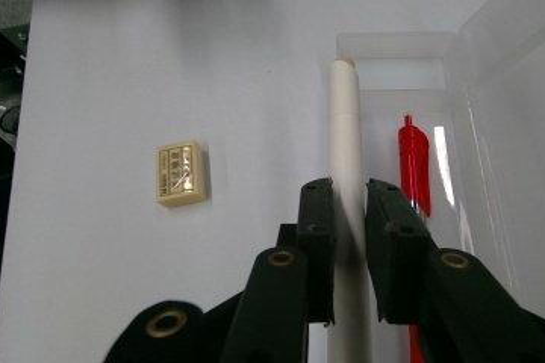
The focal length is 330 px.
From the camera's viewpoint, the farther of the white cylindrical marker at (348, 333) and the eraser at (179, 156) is the eraser.
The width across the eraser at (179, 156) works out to 23 millimetres.
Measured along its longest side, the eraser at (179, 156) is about 34 millimetres.
